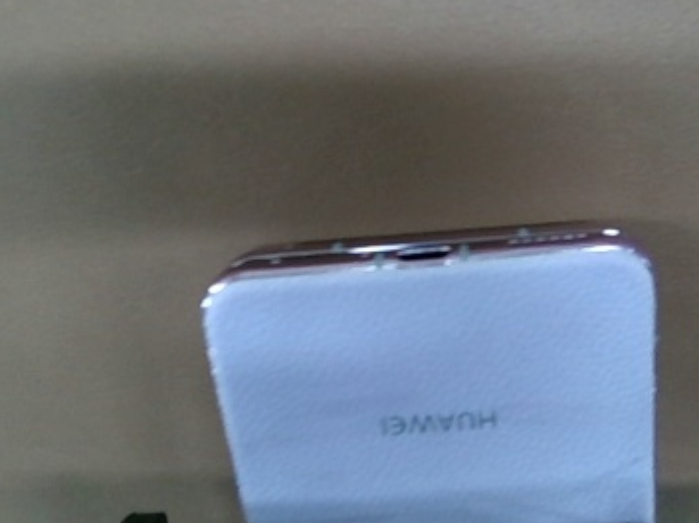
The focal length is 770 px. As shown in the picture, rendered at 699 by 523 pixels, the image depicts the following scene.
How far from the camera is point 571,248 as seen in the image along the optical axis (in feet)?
0.385

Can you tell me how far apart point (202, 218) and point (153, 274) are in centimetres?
1.5

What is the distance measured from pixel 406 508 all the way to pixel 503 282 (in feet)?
0.150

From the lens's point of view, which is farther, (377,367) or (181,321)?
(181,321)

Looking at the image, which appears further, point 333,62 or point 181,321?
point 181,321

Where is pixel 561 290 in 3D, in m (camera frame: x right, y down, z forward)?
(0.033, 0.005, 0.118)

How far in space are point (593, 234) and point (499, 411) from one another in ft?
0.109

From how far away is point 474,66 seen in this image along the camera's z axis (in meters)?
0.125

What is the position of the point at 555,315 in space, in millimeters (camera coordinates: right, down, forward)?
(33, 9, 119)

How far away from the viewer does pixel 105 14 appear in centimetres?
13.0

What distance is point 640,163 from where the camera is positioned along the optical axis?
0.415ft

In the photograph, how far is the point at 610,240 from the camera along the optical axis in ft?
0.391

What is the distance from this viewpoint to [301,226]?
5.41 inches

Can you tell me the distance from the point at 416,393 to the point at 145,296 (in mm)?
54

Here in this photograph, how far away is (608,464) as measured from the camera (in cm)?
12.7

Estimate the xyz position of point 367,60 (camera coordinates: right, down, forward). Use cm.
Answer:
(0.3, -3.3, 12.7)

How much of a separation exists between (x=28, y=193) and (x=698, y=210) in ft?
0.387

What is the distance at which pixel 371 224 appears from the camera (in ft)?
0.443

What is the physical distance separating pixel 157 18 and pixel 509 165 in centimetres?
6.3

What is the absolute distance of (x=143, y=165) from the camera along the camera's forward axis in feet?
0.453
